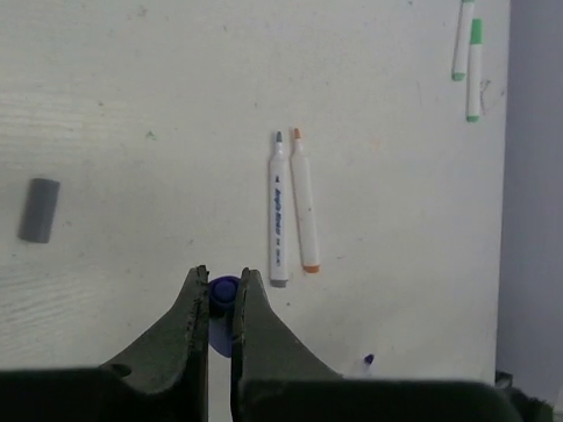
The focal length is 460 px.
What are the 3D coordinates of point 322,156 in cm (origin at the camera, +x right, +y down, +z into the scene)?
(3.3, -4.4, 36.7)

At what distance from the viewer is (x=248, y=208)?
31.3 centimetres

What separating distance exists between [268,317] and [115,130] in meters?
0.173

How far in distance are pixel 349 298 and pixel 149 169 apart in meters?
0.231

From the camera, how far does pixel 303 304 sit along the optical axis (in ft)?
1.194

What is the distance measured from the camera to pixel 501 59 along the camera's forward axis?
63.6cm

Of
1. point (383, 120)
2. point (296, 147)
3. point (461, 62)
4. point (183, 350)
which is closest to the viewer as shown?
point (183, 350)

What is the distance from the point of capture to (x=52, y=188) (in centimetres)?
20.7

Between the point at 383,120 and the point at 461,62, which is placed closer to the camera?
the point at 383,120

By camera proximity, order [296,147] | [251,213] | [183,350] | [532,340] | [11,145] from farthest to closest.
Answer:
[532,340], [296,147], [251,213], [11,145], [183,350]

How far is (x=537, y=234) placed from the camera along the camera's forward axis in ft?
2.272

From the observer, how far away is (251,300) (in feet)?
0.370

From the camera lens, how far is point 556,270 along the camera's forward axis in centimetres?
68.2

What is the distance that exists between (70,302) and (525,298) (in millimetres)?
692

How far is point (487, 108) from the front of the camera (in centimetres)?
61.4

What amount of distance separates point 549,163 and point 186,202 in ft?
1.968

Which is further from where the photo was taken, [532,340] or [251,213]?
[532,340]

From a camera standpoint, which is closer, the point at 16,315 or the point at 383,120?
the point at 16,315

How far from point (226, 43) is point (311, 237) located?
15.4 centimetres

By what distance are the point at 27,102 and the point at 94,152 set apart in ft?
0.130

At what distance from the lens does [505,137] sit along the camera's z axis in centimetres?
70.6

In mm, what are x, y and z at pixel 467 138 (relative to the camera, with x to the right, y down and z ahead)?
(229, -90, 571)

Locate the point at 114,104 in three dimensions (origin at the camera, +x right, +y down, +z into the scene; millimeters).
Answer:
(-89, -57, 235)
